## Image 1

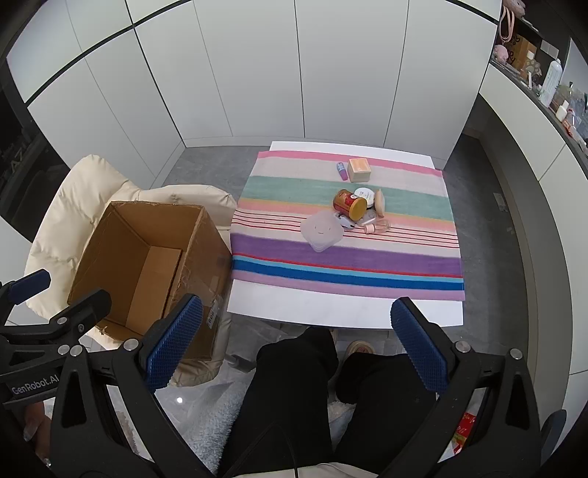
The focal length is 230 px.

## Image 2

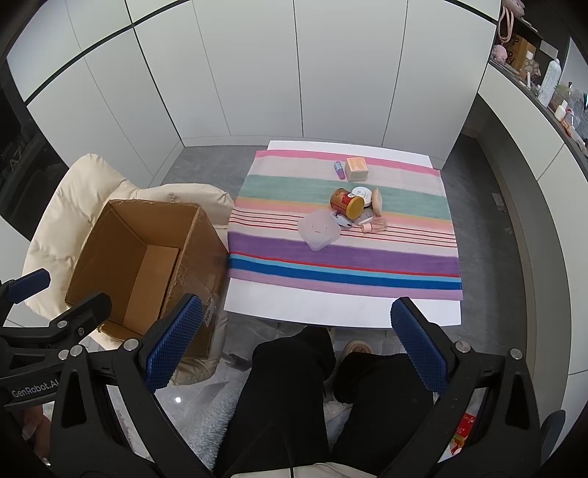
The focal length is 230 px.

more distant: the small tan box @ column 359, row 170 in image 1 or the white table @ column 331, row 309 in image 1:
the small tan box
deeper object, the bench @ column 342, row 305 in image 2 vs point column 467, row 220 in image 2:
point column 467, row 220 in image 2
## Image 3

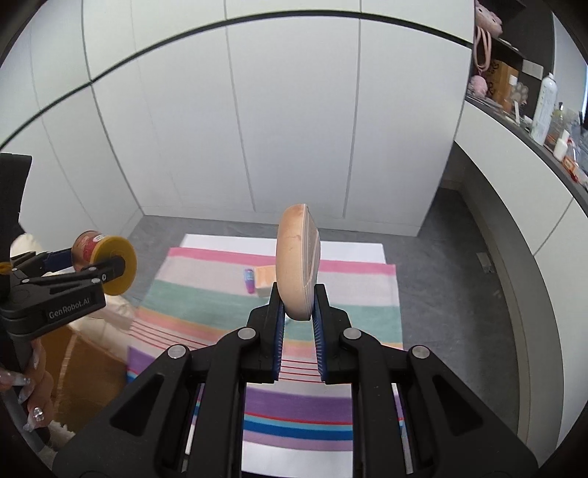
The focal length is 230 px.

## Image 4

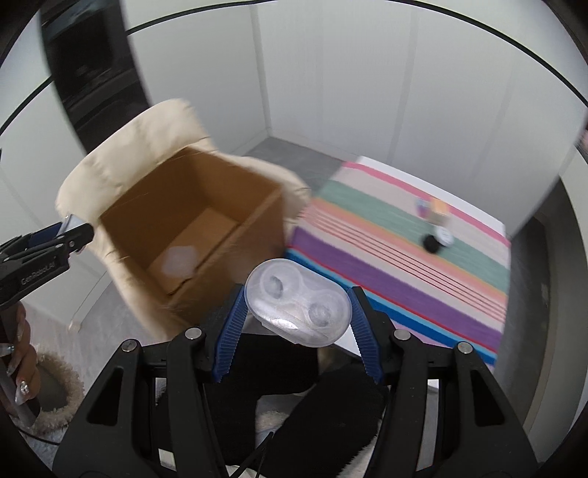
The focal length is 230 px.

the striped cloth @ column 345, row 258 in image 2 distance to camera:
50 cm
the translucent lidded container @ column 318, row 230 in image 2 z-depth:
54 cm
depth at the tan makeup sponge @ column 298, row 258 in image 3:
10 cm
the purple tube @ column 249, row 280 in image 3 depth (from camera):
49 cm
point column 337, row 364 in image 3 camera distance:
6 cm
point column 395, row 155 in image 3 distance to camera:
85 cm
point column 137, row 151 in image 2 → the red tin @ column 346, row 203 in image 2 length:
124 cm
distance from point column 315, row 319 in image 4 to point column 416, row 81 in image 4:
110 cm
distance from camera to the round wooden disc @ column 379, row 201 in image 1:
51 cm
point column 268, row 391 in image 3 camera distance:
34 cm
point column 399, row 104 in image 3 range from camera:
68 cm
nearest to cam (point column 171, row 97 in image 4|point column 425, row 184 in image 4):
point column 425, row 184 in image 4
